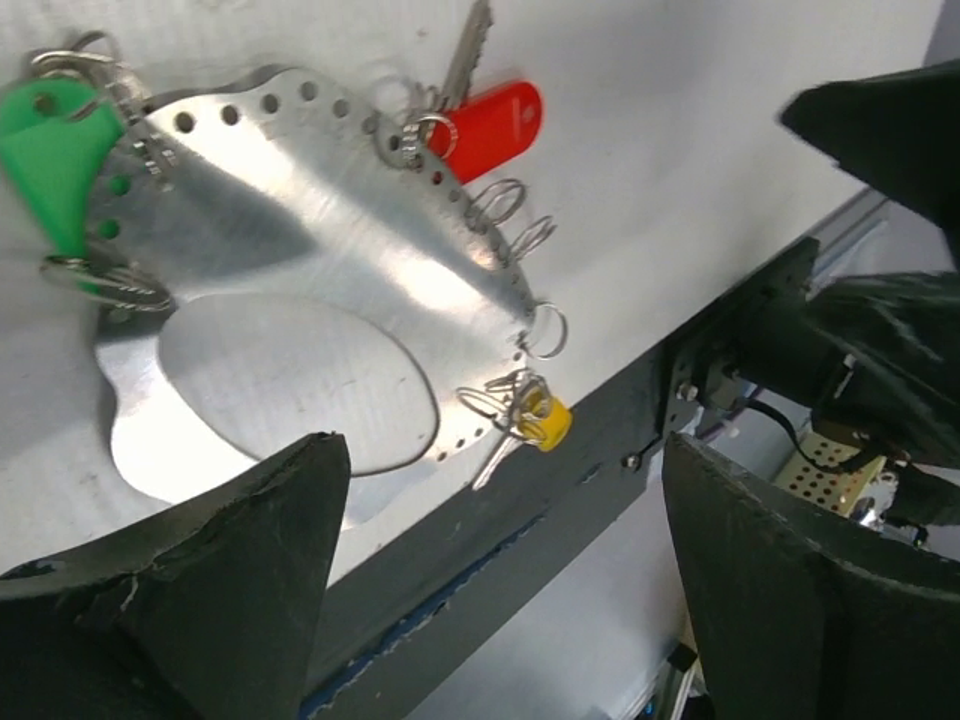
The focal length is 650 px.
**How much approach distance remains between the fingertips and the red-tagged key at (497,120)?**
10.5 cm in the pointing direction.

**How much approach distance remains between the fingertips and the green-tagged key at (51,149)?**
2.5 cm in the pointing direction.

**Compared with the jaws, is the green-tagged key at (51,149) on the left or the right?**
Left, that's it.

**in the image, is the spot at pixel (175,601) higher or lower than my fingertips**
The spot at pixel (175,601) is lower in the image.

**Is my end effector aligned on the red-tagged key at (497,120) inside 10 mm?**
No.

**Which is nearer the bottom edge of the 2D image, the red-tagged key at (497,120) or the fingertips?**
The fingertips are nearer the bottom of the 2D image than the red-tagged key at (497,120).

